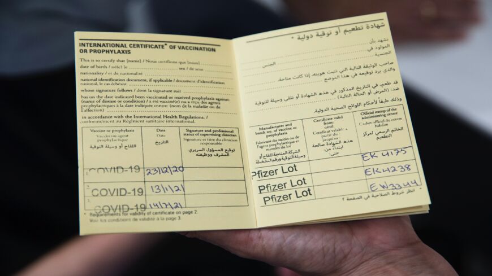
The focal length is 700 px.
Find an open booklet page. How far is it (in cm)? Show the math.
Pixel: (328, 123)
Edge pixels: (298, 26), (355, 216)
Apparent size = √((355 − 298)² + (216 − 26)²) = 198 px
Real size ≈ 13.0 cm
Distance = focal length × real size / apparent size = 700 × 13.0 / 198 = 46.0 cm
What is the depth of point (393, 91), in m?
0.461
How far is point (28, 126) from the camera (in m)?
0.606
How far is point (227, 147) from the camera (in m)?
0.455
